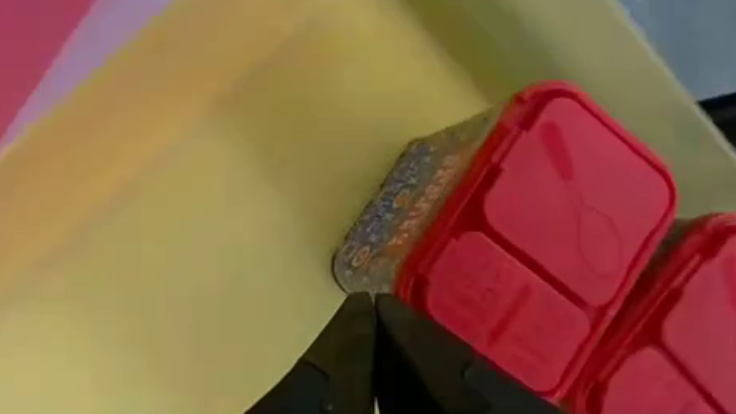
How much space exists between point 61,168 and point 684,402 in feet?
0.656

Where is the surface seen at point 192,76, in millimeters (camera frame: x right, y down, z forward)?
(-62, -46, 178)

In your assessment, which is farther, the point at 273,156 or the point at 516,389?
the point at 273,156

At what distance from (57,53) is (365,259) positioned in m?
0.124

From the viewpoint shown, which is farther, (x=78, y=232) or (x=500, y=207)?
(x=78, y=232)

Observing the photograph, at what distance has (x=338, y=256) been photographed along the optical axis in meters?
0.183

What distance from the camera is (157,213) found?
0.174m

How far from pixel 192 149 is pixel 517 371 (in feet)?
0.414

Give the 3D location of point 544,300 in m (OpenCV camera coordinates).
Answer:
(0.041, 0.022, 0.123)

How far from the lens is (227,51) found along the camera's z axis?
0.596 feet

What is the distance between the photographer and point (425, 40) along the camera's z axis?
0.660 ft

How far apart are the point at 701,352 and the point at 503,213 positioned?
0.072 metres

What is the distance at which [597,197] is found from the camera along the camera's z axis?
129 mm

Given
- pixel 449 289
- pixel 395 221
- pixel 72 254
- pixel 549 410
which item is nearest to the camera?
pixel 549 410

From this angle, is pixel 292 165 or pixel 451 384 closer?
pixel 451 384

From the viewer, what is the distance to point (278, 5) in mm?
187

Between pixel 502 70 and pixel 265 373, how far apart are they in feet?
0.477

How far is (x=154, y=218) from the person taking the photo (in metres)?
0.174

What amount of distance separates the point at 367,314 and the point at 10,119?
146 mm

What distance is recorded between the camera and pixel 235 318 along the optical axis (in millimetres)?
181

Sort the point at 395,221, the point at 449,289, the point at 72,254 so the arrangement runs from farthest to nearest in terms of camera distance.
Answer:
the point at 72,254
the point at 395,221
the point at 449,289

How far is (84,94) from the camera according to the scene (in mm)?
168

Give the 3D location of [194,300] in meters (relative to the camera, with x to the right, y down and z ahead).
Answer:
(-0.062, 0.033, 0.177)
